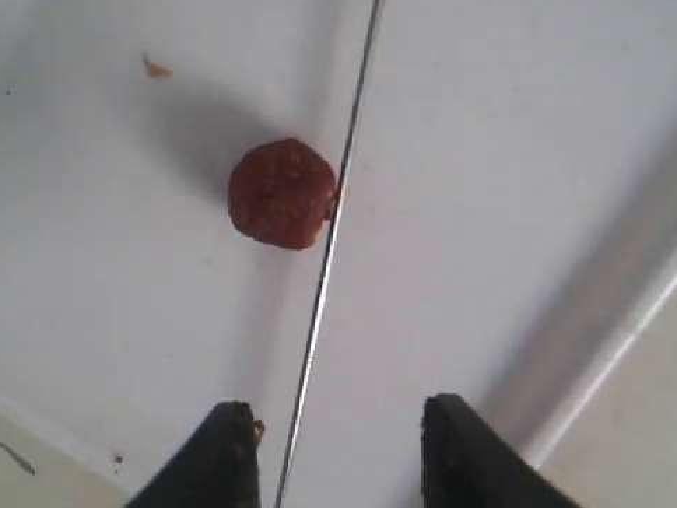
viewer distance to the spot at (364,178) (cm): 18
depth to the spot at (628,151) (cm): 17
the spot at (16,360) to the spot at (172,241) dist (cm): 6
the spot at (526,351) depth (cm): 19
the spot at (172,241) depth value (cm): 19
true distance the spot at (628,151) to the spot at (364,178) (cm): 7
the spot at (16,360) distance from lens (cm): 20
